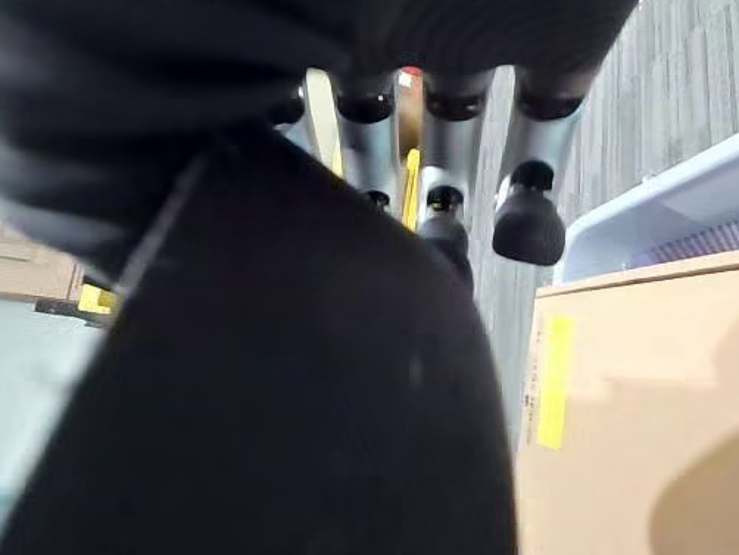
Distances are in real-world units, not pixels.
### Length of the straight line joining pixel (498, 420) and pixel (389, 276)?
Around 1.2 inches.

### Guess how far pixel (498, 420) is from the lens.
Around 2.9 inches.

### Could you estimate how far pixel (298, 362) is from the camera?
Around 2.3 inches.

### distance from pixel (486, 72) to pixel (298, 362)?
Around 2.7 inches.

